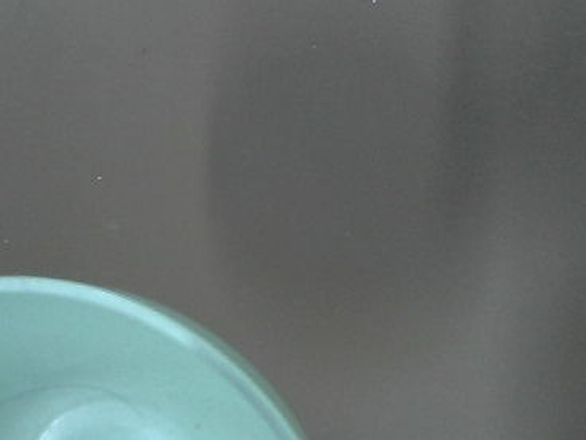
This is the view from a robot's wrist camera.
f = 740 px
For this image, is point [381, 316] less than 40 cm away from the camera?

yes

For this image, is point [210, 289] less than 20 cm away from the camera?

no

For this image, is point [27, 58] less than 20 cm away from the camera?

no

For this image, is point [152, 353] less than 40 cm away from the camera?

yes

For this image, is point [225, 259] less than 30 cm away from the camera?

no

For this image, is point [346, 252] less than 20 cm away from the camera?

no

